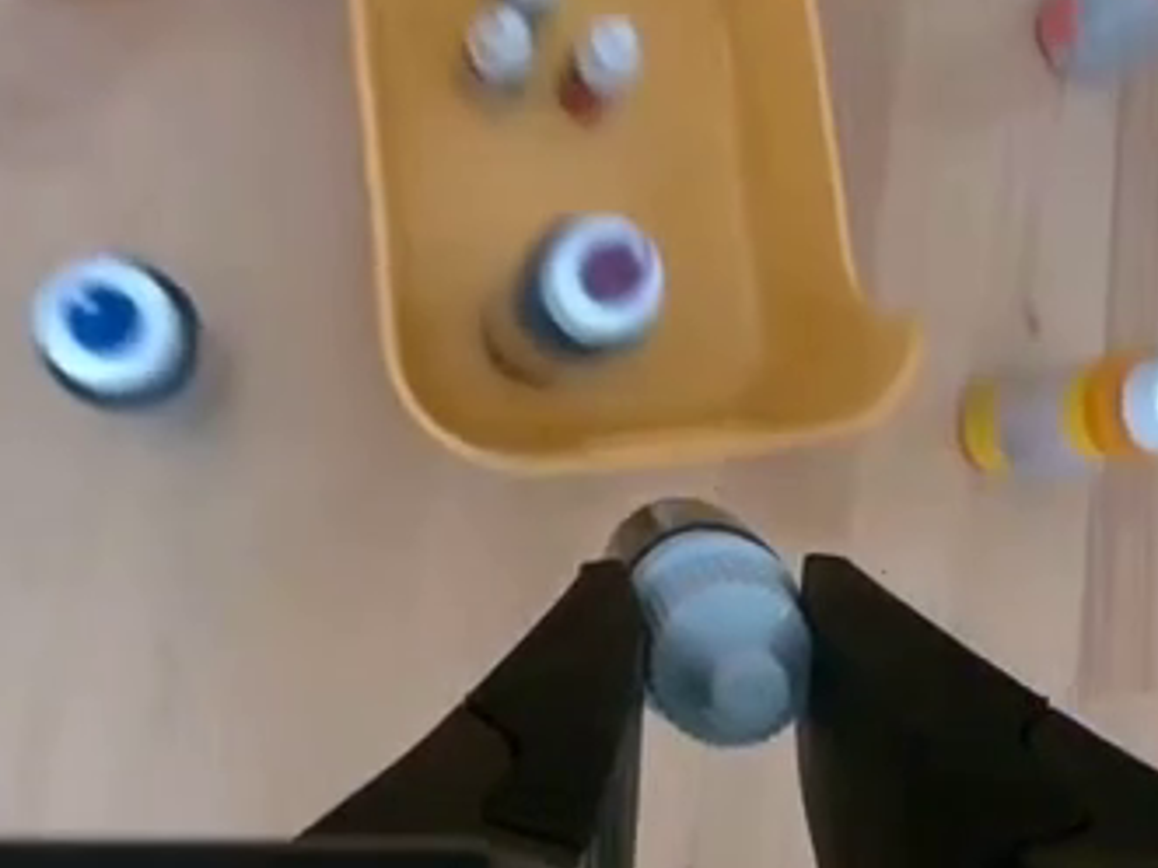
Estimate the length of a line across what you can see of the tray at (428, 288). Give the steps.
Real span ~ 14.2 cm
Edge pixels: (367, 127), (826, 82)
Apparent span = sqrt((826 - 367)**2 + (127 - 82)**2) = 461 px
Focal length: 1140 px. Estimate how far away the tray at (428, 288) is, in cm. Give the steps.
Depth = focal length * real span / apparent span = 1140 * 14.2 / 461 = 35.1 cm
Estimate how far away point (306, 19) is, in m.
0.352
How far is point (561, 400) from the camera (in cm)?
36.0
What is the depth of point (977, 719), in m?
0.071
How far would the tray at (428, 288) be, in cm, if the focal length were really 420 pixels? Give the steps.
Depth = focal length * real span / apparent span = 420 * 14.2 / 461 = 12.9 cm
